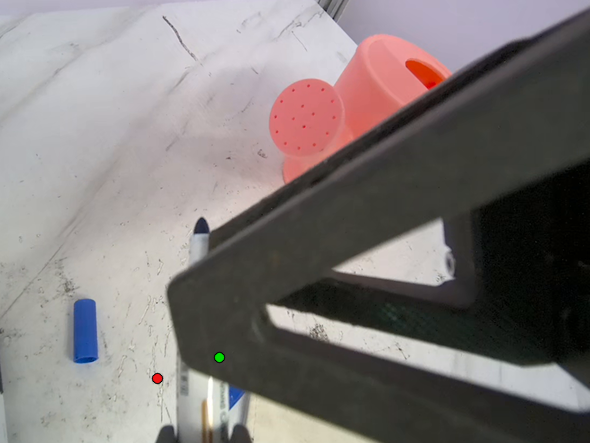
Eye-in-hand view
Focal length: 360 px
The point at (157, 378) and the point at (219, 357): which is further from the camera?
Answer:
point at (157, 378)
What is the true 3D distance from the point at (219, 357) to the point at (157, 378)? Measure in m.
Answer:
0.181
